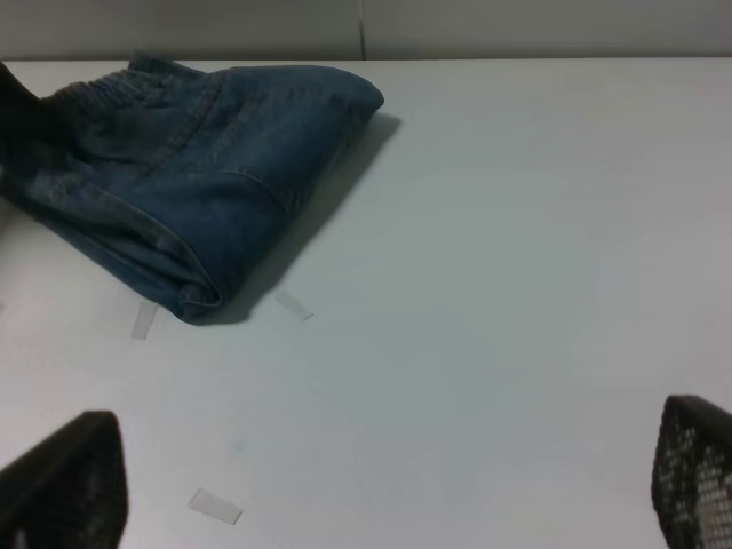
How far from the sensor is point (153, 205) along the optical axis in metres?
0.447

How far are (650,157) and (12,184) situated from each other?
1.596 ft

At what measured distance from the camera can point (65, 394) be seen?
0.432 m

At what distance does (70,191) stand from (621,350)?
376 mm

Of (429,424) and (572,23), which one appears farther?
(572,23)

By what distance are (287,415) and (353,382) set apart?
43mm

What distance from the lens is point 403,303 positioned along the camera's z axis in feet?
1.485

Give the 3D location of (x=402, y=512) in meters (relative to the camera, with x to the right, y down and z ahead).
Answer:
(0.018, 0.126, 0.370)

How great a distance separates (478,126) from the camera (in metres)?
0.584

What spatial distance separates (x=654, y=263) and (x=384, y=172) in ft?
0.684

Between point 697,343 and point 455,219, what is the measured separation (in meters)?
0.178

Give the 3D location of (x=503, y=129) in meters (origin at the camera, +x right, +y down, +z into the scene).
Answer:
(0.112, -0.121, 0.578)

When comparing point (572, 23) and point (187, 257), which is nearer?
point (187, 257)

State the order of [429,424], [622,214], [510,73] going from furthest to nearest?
[510,73] > [622,214] > [429,424]

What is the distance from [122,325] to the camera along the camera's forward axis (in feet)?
1.513

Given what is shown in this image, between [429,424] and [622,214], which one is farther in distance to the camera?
[622,214]

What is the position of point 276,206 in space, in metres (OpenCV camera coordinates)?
(-0.063, -0.047, 0.475)

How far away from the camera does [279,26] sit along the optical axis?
0.676 metres

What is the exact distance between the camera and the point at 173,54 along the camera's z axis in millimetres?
712

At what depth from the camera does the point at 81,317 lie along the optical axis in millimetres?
470

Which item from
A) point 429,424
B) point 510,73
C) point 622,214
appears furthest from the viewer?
point 510,73

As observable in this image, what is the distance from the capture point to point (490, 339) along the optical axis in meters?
0.432

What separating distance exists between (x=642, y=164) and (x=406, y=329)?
24.4cm
